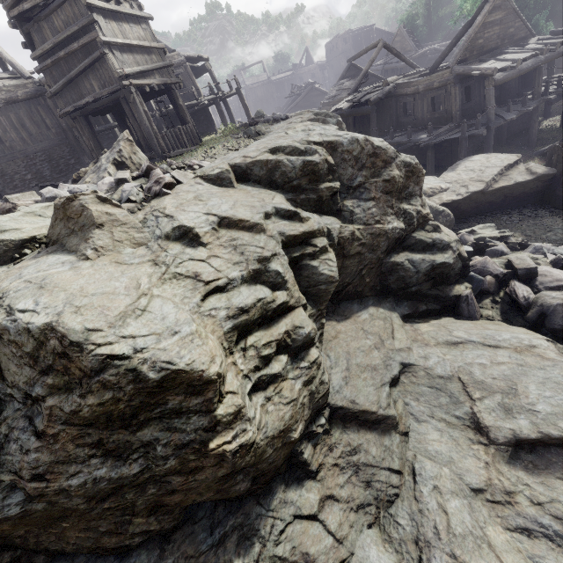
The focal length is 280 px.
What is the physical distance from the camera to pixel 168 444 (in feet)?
10.1

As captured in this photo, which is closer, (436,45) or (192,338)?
(192,338)

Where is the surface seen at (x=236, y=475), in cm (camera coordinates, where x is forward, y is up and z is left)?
(375, -259, 60)

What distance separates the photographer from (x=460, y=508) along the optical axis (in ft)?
14.5

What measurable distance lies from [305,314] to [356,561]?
382cm

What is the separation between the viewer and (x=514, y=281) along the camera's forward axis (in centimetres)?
844

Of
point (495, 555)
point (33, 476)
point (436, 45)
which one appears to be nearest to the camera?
point (33, 476)

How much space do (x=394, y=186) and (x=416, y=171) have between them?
1.23m

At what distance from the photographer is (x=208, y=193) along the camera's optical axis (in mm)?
5246

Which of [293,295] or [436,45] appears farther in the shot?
[436,45]

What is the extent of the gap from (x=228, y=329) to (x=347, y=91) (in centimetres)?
2907

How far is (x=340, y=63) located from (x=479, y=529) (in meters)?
68.4

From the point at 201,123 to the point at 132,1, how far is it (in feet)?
36.4

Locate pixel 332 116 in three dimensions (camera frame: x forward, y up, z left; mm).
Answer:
(15109, 8853, -2762)

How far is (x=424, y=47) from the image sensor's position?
4141 cm

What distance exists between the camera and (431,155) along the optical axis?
18.1 meters

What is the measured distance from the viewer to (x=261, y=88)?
183 feet

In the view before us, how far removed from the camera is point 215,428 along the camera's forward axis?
3.22m

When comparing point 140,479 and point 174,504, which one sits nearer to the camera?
point 140,479

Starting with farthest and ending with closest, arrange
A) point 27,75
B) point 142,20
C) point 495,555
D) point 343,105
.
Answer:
1. point 343,105
2. point 27,75
3. point 142,20
4. point 495,555

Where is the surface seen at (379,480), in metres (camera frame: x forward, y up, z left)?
(4.93, -3.49, -1.72)

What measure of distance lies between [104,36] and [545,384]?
16209 millimetres

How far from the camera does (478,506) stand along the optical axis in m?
4.58
